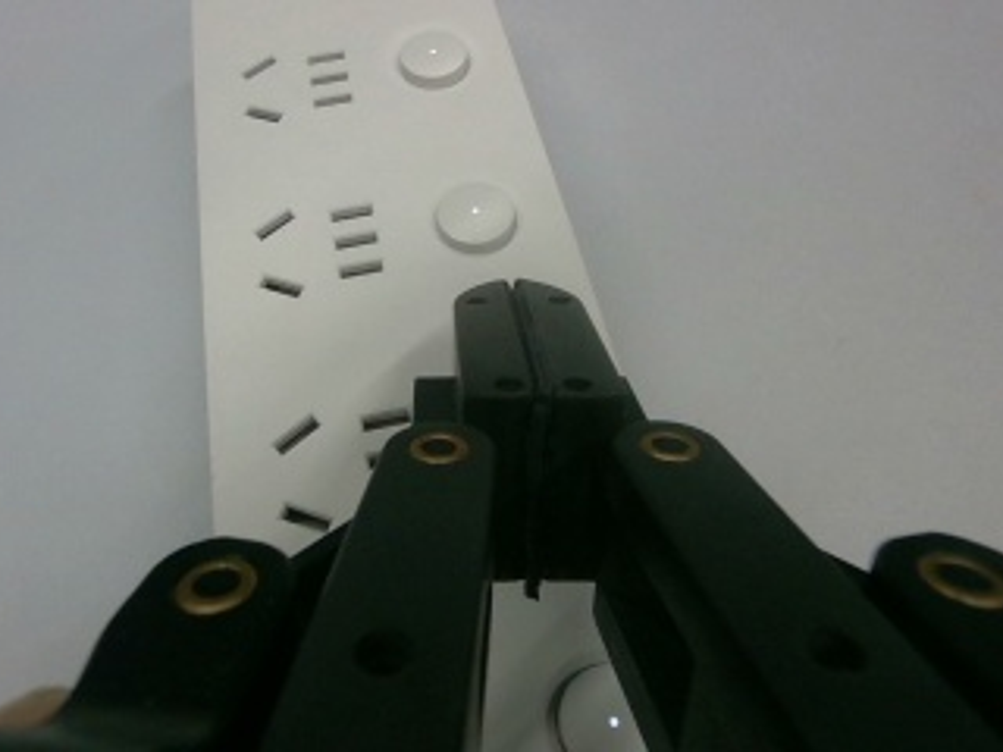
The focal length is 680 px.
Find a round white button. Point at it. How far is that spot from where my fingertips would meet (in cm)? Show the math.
Where the fingertips would meet: pixel (494, 346), depth ≈ 10.8 cm
Round white button: pixel (434, 54), depth ≈ 14.5 cm
Ahead = object depth − fingertip depth = 14.5 − 10.8 = 3.7 cm
Right of the fingertips ≈ -1.1 cm
Down from the fingertips ≈ -6.4 cm
Straight-line distance = √(ahead² + right² + down²) = √(3.7² + (-1.1)² + (-6.4)²) = 7.5 cm
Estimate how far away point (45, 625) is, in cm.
12.6
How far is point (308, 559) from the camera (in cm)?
7.0
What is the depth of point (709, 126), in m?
0.18
